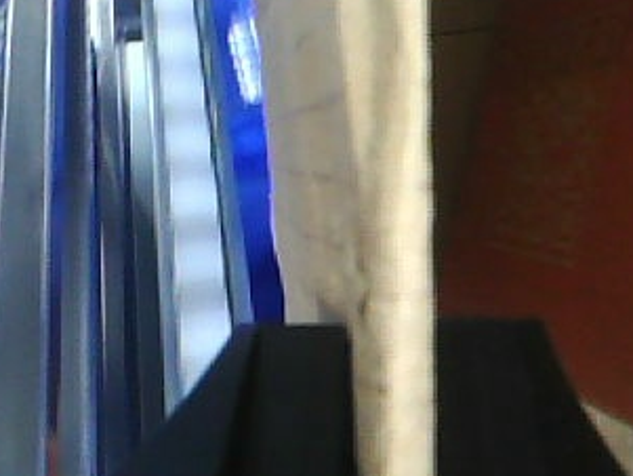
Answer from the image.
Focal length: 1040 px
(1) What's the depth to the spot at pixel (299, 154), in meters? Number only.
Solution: 0.110
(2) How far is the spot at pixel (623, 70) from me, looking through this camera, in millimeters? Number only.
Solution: 238
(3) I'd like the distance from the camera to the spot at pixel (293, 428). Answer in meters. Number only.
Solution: 0.093
